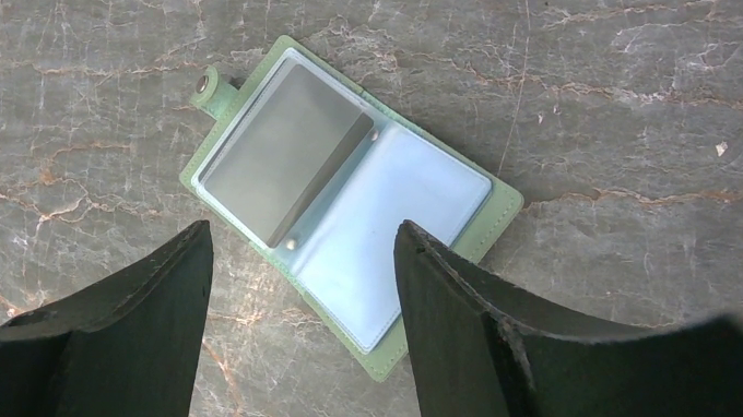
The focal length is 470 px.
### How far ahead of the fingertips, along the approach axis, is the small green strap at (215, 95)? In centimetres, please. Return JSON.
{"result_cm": 12.3}

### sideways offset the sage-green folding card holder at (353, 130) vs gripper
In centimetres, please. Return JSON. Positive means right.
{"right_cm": 2.5}

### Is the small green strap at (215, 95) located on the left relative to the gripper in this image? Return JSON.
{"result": true}

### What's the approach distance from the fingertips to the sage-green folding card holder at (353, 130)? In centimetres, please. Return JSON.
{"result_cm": 8.9}

